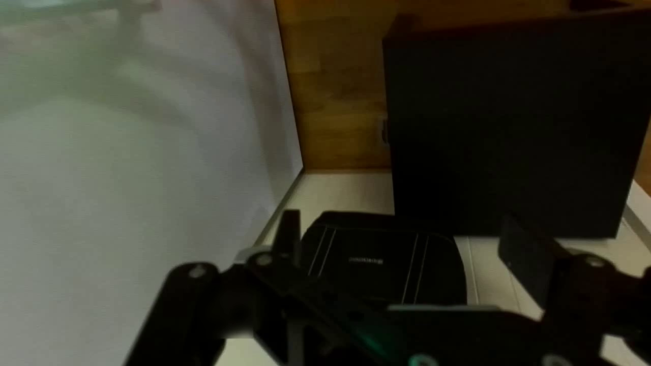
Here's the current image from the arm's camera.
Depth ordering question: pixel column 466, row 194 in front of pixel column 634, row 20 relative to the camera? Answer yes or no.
no
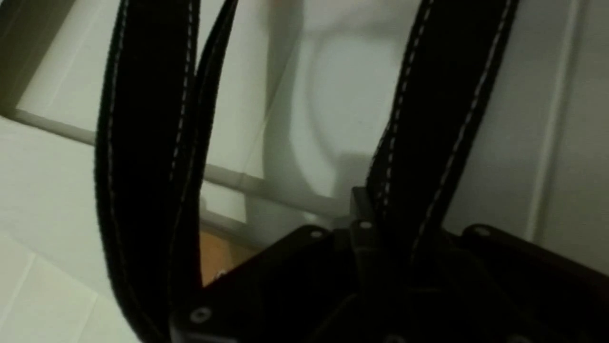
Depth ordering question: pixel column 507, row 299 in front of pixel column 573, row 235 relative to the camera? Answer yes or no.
yes
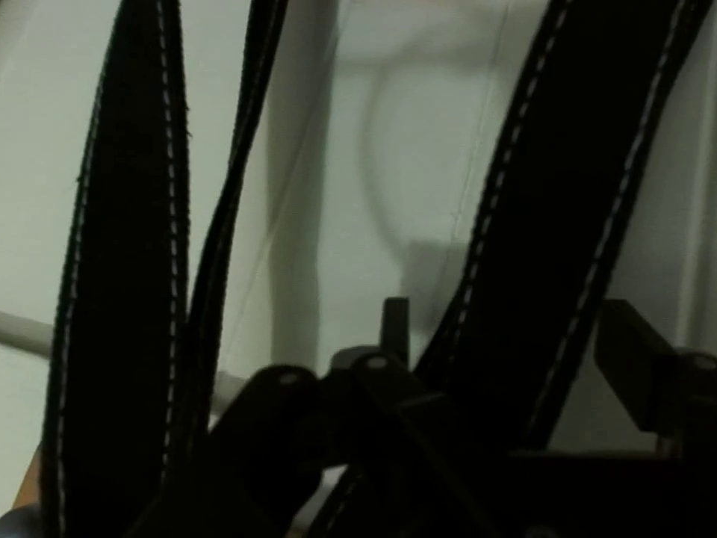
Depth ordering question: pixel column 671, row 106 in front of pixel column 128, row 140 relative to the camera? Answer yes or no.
no
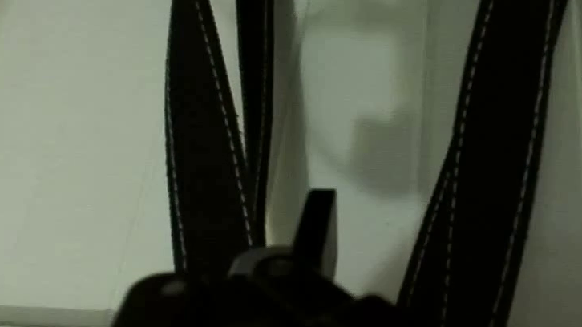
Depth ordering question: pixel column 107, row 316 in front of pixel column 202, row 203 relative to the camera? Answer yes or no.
no
